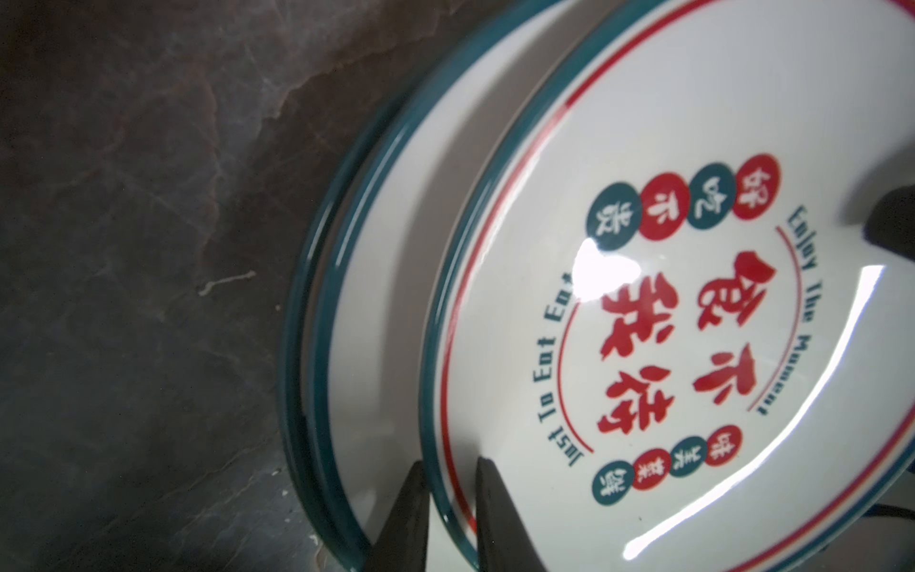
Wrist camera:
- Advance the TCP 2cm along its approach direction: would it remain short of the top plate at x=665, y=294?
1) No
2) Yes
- 2)
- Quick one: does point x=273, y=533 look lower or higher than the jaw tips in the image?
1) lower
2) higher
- 1)
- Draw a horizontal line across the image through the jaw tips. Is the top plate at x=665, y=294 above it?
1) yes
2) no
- 1)
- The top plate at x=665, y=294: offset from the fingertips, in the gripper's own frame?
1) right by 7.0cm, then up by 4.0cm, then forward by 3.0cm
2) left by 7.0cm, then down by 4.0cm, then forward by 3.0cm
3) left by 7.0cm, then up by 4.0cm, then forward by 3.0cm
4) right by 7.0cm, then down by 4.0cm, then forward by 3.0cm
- 1)
